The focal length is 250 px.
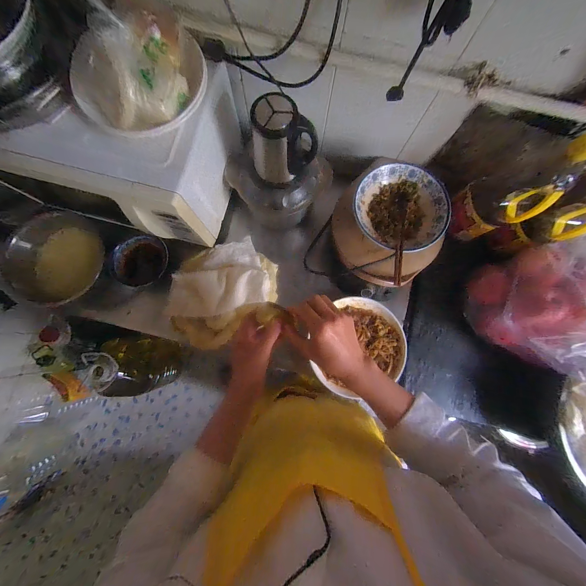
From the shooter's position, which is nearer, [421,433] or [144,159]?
[421,433]

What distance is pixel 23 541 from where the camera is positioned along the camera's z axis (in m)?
1.19

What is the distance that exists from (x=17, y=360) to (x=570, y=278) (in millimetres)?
1959

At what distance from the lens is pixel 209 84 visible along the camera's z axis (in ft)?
1.51

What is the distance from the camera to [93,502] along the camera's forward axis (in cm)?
126.7

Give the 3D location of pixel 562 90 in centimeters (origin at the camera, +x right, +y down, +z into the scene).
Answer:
(45.0, -33.7, 41.1)

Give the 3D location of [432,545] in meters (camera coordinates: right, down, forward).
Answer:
(0.123, 0.222, 0.216)

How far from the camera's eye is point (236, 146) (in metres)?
0.63

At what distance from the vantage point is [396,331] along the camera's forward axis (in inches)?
25.29

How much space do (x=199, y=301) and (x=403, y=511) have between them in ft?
1.74

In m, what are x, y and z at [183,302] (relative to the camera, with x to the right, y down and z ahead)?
(-0.263, 0.024, 0.594)

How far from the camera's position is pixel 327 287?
2.298 ft

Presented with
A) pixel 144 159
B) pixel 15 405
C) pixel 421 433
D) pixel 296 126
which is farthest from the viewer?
pixel 15 405

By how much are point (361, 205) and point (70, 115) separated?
60.0 centimetres

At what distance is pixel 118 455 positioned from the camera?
1313 mm

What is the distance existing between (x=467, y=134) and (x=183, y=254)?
0.73 meters

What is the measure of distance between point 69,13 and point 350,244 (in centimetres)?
65.7

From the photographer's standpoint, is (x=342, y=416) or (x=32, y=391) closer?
(x=342, y=416)

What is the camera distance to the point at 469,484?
1.029 ft

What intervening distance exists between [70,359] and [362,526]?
1.47 meters

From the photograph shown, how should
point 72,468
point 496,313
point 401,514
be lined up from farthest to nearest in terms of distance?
point 72,468 > point 496,313 > point 401,514

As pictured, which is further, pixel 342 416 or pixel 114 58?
pixel 342 416

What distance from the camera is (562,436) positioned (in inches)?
21.58
